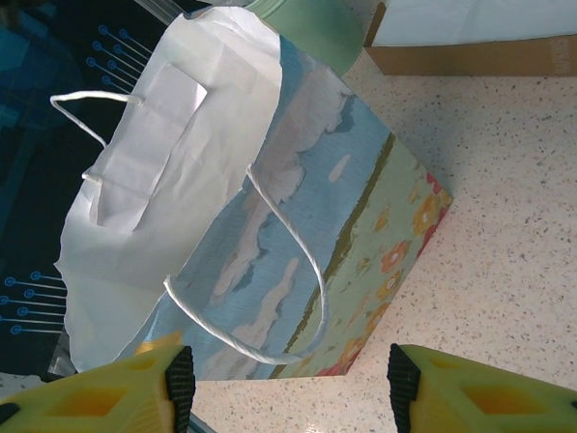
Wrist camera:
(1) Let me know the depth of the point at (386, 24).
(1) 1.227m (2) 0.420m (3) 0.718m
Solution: 2
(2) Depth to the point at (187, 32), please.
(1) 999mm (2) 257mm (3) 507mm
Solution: 2
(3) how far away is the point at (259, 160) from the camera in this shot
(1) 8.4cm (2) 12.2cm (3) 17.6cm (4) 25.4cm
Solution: 3
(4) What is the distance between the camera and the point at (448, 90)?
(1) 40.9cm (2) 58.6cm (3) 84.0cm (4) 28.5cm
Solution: 1
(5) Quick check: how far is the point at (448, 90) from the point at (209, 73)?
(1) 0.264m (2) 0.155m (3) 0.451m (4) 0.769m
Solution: 1
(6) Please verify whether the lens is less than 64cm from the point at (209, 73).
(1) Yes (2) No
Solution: 1
